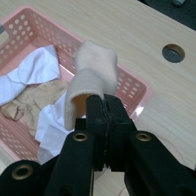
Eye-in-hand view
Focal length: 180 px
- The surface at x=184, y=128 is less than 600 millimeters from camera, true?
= Yes.
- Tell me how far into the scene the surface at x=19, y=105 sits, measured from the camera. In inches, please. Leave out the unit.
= 12.8
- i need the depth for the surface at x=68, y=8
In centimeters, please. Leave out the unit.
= 43.8
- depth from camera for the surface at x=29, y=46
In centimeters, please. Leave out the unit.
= 39.3
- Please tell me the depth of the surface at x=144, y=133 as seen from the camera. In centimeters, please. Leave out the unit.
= 7.5
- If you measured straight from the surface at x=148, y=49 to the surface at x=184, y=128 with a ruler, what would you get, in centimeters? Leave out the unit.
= 18.2
